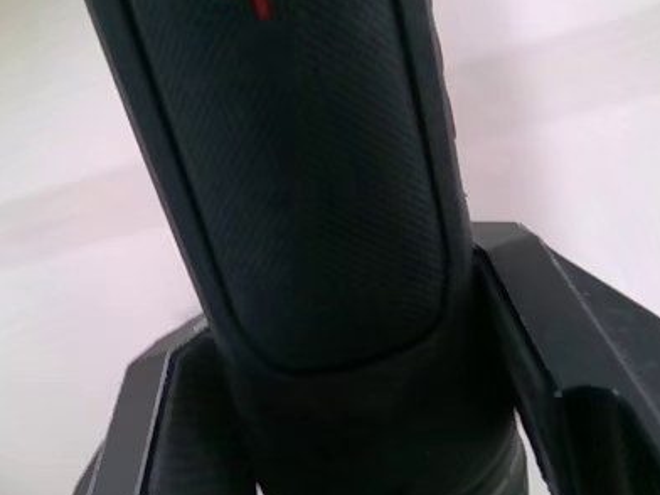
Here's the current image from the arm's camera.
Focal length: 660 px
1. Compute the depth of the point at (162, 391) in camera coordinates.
About 7.0 cm.
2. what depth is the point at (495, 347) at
Close to 7.4 cm.
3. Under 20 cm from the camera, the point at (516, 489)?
yes
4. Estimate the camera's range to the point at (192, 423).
I'd estimate 7.1 cm.
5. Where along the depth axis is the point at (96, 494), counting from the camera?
The camera is 6.1 cm from the point at (96, 494).
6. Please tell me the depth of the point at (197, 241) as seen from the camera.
Maybe 6.4 cm.
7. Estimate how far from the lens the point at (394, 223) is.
That's 6.4 cm.
